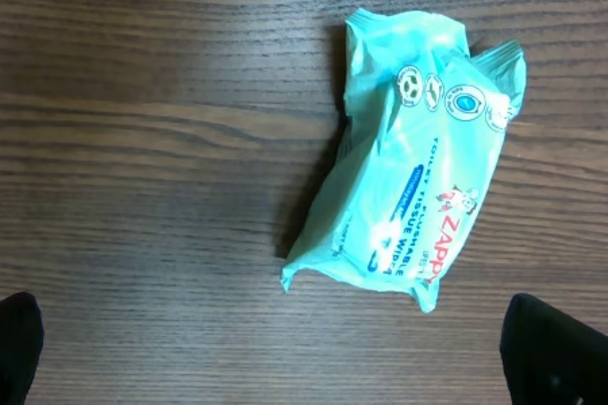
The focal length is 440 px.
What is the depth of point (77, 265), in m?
0.20
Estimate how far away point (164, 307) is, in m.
0.21
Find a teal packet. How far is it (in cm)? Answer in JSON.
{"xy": [434, 100], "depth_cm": 15.8}
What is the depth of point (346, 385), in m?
0.24
